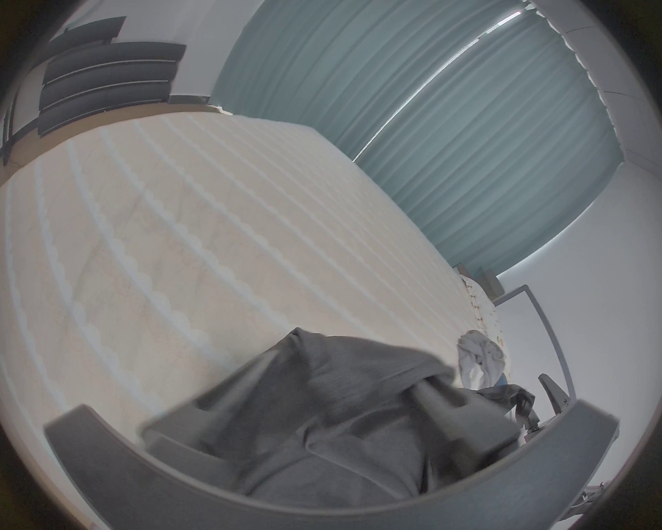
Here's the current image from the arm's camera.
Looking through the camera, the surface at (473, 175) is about 1.02 m away.
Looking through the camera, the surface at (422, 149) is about 1.06 m away.
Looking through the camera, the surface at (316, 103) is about 1.08 m away.
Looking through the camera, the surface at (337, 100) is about 1.03 m away.
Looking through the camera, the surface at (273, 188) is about 0.35 m away.
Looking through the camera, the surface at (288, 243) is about 0.29 m away.
